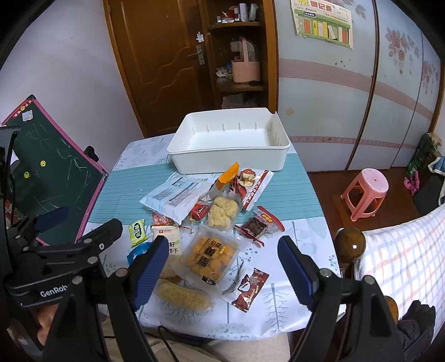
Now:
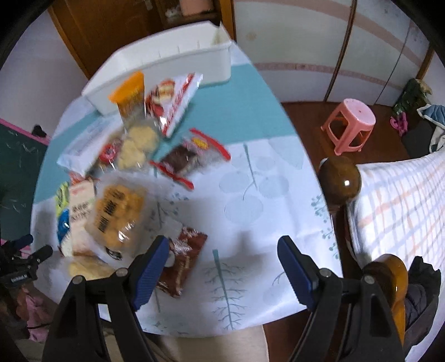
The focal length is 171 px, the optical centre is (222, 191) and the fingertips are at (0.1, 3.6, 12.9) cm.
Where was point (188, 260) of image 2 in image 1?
[257, 288]
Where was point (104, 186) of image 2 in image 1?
[200, 235]
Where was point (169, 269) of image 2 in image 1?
[244, 293]
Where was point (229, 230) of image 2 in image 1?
[282, 272]
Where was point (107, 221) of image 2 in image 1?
[208, 260]
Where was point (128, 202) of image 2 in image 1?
[224, 250]
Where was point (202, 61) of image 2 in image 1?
[267, 154]
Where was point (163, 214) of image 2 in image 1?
[240, 260]
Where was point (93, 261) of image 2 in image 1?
[177, 283]
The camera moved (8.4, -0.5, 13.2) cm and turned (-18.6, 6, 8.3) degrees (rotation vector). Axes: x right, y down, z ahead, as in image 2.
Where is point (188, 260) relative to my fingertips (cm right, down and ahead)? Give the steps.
Same point in image 1: (257, 288)
Lens distortion: too large to triangulate
Depth ≈ 16.7 cm
Right of the camera ≈ -3.7 cm
Down from the camera ≈ 7.3 cm
From the fingertips = (right, down, depth) − fingertips = (-3.7, 7.3, 16.7) − (0.1, 3.6, 12.9) = (-3.8, 3.7, 3.8) cm
Between the fingers? no
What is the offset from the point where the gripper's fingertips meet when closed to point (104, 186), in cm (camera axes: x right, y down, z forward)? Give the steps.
Same point in image 1: (200, 235)
Lens distortion: too large to triangulate
Depth ≈ 18.2 cm
Right of the camera ≈ -15.2 cm
Down from the camera ≈ -0.7 cm
From the fingertips = (right, down, depth) − fingertips = (-15.2, -0.7, 18.2) − (0.1, 3.6, 12.9) = (-15.3, -4.3, 5.3) cm
Between the fingers? no
